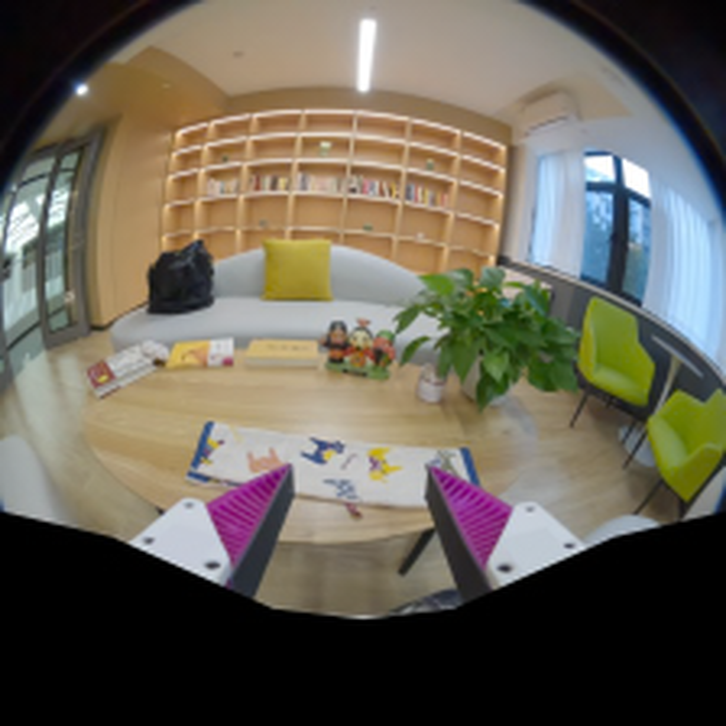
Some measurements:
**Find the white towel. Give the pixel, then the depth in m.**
(299, 458), 0.462 m

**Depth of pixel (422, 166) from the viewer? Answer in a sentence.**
The depth is 2.499 m.

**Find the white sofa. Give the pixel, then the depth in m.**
(260, 312), 1.303 m

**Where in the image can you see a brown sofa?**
There isn't a brown sofa in this view.

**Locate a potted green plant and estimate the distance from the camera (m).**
(494, 328), 0.522 m

